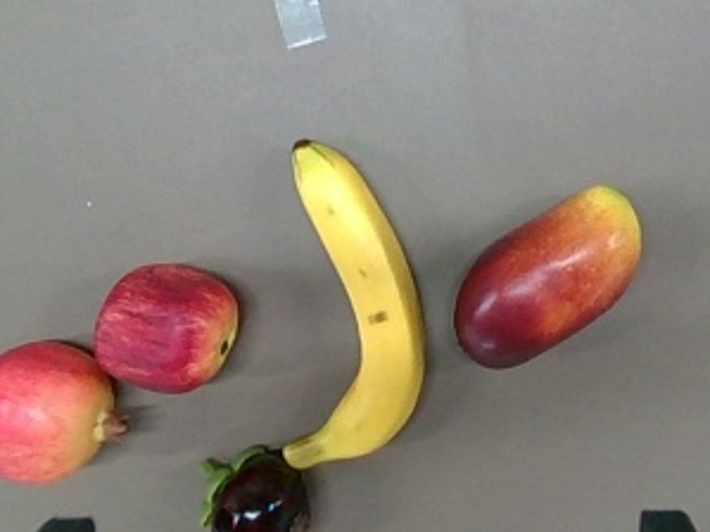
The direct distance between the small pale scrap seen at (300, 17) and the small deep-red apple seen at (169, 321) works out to 7.3in.
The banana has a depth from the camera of 19.9in.
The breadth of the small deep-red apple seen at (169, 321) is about 2.8in.
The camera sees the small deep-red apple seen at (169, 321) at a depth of 19.3in.
